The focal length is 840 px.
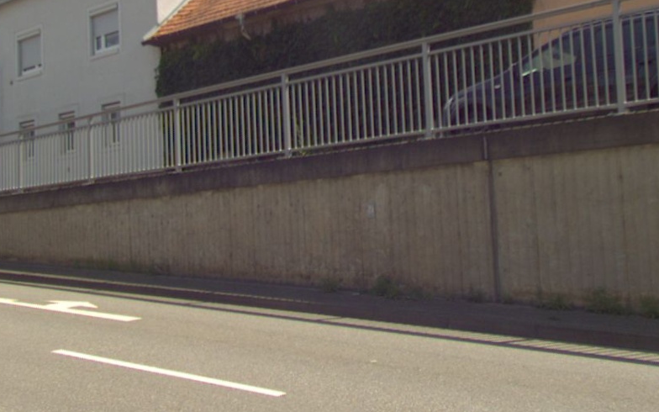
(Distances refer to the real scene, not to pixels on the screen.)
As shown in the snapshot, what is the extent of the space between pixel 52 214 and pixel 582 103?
1014cm

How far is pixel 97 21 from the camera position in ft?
84.0

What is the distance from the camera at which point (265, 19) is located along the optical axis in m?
21.2

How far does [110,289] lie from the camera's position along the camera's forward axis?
1304cm

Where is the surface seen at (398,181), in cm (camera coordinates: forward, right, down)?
(1109, 88, -32)

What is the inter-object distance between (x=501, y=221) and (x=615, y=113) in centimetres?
188

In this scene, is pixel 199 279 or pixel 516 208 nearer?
pixel 516 208

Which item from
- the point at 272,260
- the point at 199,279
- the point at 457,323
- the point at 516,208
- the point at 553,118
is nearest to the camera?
the point at 457,323

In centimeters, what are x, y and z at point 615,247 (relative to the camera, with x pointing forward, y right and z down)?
(935, 309, 43)

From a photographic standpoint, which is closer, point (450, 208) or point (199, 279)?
point (450, 208)

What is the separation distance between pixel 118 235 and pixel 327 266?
4748 millimetres

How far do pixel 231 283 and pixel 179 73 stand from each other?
11.3m

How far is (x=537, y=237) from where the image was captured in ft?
32.5

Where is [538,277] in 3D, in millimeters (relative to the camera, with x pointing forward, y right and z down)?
(9900, 2398, 803)

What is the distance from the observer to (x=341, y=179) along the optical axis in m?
11.7

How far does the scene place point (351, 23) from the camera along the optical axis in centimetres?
1961

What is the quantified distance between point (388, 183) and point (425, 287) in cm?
142

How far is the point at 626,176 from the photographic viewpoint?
365 inches

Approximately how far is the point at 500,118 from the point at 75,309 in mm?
6239

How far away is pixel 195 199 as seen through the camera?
530 inches

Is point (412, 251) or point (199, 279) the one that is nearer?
point (412, 251)

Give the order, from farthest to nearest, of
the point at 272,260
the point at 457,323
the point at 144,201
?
the point at 144,201 > the point at 272,260 > the point at 457,323

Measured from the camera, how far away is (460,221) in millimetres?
10489
